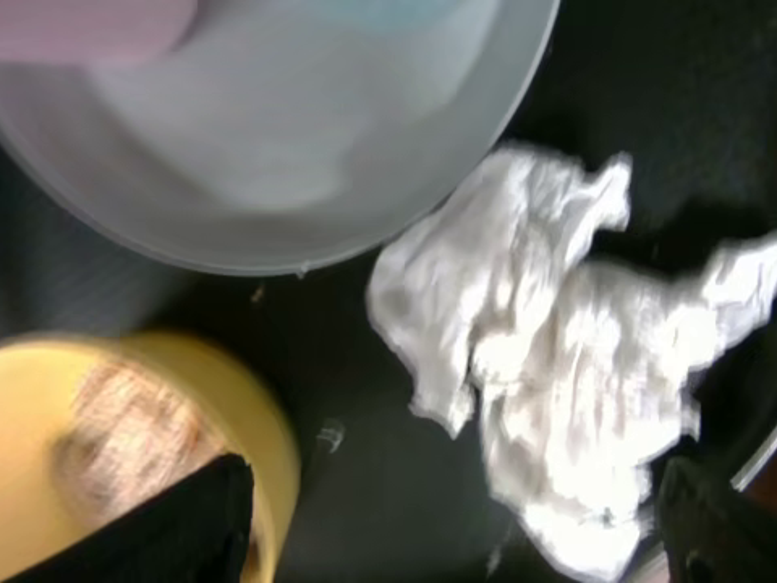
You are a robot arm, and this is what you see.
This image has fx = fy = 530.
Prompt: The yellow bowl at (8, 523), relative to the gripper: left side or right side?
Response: left

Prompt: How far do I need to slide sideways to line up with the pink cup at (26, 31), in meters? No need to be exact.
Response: left by 0.10

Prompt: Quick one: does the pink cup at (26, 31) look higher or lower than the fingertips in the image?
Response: higher

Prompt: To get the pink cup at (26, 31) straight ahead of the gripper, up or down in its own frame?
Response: up

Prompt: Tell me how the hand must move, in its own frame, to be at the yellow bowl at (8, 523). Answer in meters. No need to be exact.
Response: left by 0.16 / down by 0.08 / forward by 0.06

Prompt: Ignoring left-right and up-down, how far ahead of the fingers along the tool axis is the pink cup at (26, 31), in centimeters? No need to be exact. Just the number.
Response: 6

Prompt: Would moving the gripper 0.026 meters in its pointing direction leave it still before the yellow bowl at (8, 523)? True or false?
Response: true

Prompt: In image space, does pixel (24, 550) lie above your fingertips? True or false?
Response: false

